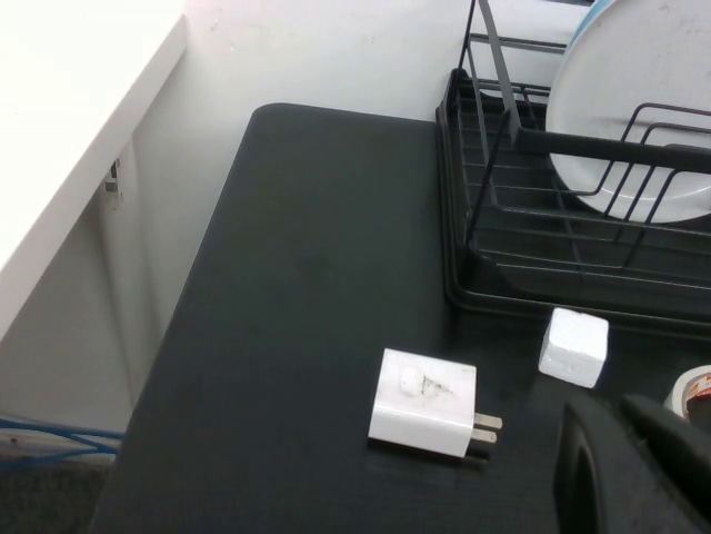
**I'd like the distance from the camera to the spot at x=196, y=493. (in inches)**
13 inches

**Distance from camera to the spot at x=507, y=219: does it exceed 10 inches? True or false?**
true

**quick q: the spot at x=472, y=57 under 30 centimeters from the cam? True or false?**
false

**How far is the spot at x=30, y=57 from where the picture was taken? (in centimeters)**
62 centimeters

